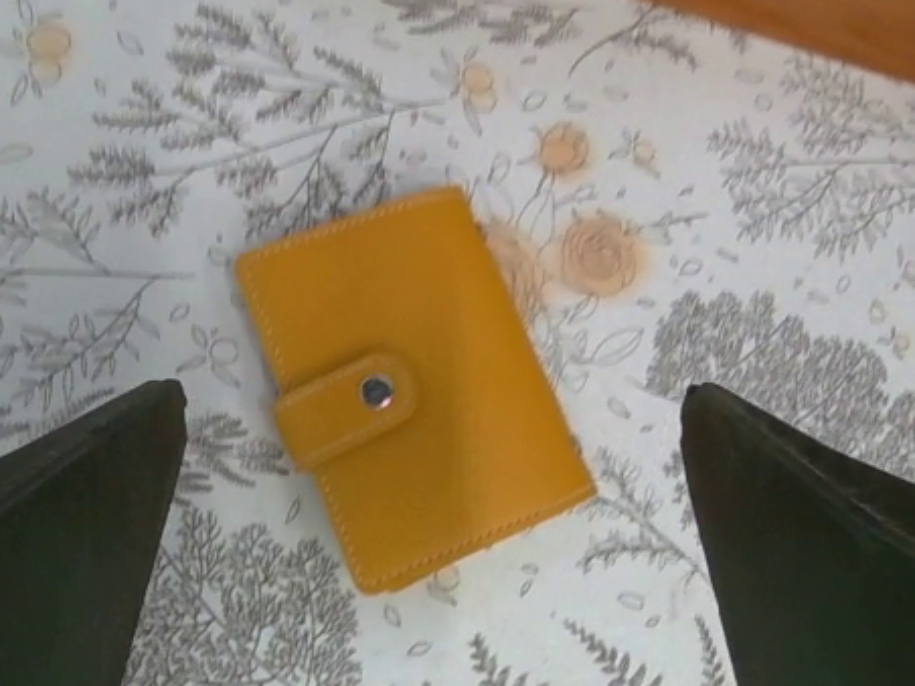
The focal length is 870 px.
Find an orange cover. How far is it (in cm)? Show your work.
Location: (422, 427)
Edge pixels: (331, 222), (478, 549)
Apparent size = √((478 − 331)² + (549 − 222)²) = 359 px
True size ≈ 10.3 cm
Depth = focal length × true size / apparent size = 870 × 10.3 / 359 = 25.0 cm
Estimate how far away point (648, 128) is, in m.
0.310
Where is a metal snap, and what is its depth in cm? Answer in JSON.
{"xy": [375, 391], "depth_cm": 24.3}
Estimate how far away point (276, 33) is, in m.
0.289
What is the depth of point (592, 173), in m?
0.300
